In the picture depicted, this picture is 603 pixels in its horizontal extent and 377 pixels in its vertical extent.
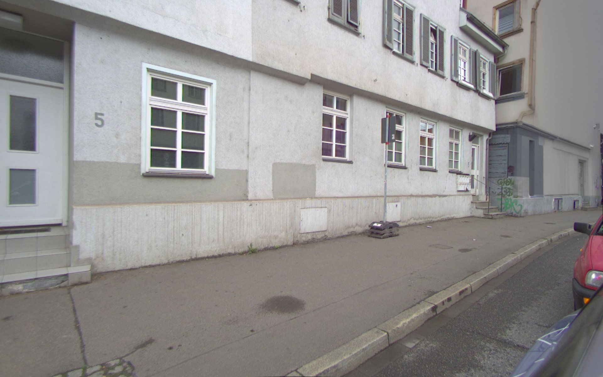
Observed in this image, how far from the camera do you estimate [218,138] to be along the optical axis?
5668 mm

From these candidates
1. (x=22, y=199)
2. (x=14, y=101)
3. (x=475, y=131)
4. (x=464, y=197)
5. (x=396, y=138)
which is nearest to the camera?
(x=22, y=199)

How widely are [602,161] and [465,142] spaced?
12.2 m

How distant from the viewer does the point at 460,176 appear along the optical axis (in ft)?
39.0

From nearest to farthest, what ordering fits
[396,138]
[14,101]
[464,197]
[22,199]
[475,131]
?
1. [22,199]
2. [14,101]
3. [396,138]
4. [464,197]
5. [475,131]

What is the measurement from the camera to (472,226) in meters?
9.63

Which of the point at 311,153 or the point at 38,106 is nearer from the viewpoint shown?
the point at 38,106

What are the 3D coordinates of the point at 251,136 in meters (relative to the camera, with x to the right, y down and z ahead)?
(-0.90, -0.90, 6.06)

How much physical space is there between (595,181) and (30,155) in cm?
2321

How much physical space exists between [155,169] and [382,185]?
600cm

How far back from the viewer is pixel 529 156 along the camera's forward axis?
43.6 feet

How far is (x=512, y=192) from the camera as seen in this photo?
13.6 m

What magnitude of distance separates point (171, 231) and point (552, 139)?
1666 cm

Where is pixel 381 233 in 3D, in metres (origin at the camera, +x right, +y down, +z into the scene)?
(2.07, 1.15, 7.72)

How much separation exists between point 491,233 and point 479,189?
19.0ft

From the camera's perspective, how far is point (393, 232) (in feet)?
25.8

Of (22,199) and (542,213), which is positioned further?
(542,213)

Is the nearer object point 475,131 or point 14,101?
point 14,101

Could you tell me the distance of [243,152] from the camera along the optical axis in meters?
6.01

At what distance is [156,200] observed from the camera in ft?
16.4

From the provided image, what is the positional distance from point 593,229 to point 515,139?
450 inches

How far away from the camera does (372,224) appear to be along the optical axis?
25.6 ft

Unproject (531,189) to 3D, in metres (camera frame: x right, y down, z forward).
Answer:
(10.07, 0.20, 13.40)
